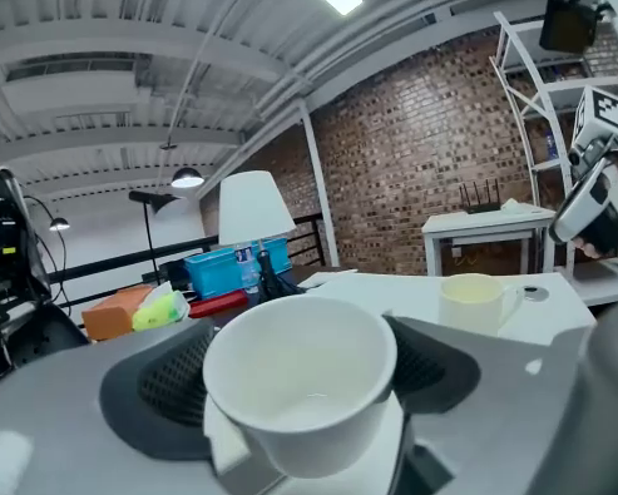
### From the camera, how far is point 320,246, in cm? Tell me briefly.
Along the camera's viewing axis, point 320,246 is 250.2 cm out.

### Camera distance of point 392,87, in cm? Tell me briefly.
From the viewpoint of this photo, point 392,87 is 148.2 cm away.

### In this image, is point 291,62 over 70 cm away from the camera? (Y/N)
Y.

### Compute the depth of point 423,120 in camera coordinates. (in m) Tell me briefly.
Looking through the camera, point 423,120 is about 1.440 m away.

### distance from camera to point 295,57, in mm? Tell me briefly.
Point 295,57 is at a depth of 1682 mm.

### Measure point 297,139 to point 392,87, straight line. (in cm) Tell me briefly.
The 3D distance between point 297,139 and point 392,87 comes to 147.3 cm.

